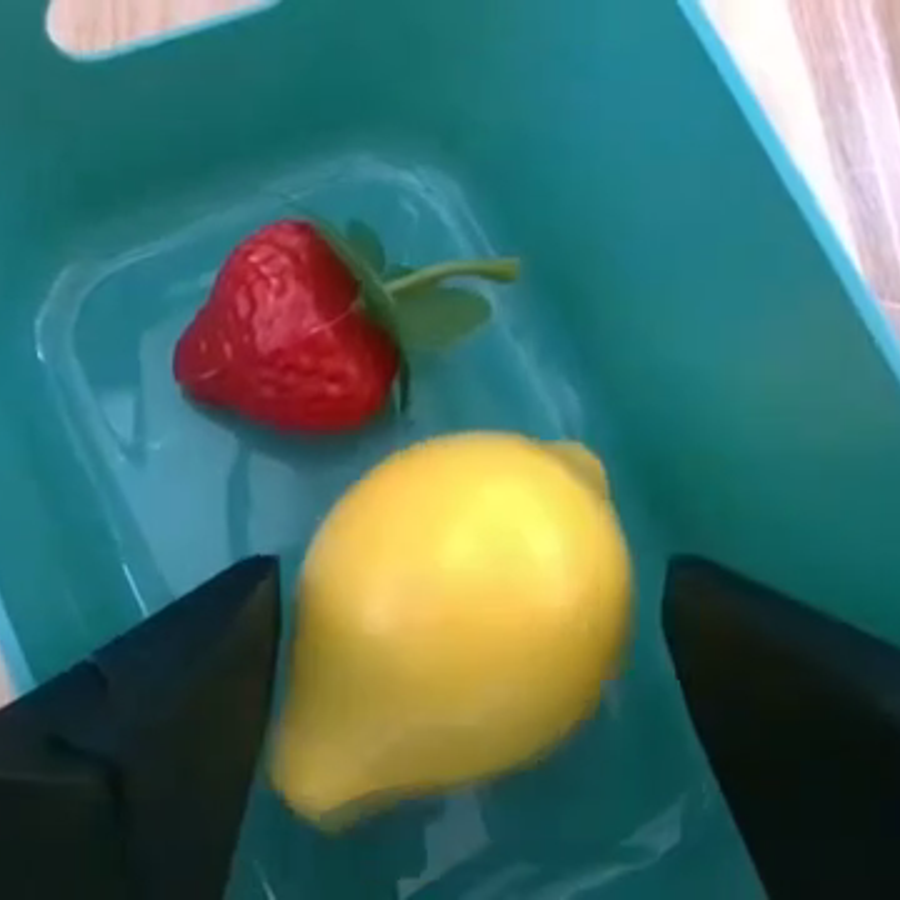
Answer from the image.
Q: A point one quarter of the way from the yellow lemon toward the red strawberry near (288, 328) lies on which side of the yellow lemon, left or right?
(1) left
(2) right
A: (1) left
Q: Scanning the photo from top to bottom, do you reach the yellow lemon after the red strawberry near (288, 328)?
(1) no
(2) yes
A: (2) yes
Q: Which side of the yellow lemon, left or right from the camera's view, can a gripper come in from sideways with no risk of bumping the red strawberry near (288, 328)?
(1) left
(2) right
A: (2) right
